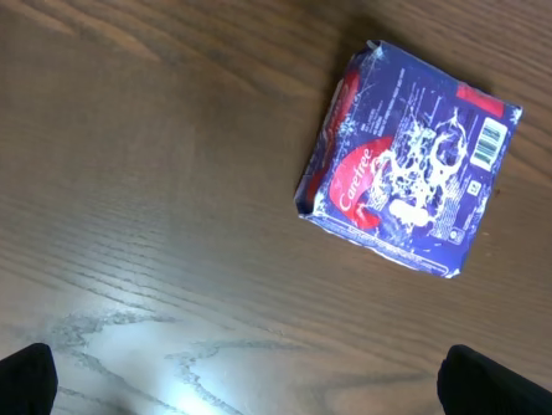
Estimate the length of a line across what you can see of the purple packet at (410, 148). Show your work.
Actual size ≈ 12.5 cm
Edges: (372, 248), (440, 71)
Apparent size = sqrt((440 - 372)^2 + (248 - 71)^2) = 190 px
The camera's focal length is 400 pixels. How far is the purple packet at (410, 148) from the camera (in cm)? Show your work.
Depth = focal length * actual size / apparent size = 400 * 12.5 / 190 = 26.3 cm
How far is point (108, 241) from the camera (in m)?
0.30
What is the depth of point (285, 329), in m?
0.33
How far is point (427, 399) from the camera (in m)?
0.35
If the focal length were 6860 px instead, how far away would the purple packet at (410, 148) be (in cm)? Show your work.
Depth = focal length * actual size / apparent size = 6860 * 12.5 / 190 = 451.3 cm
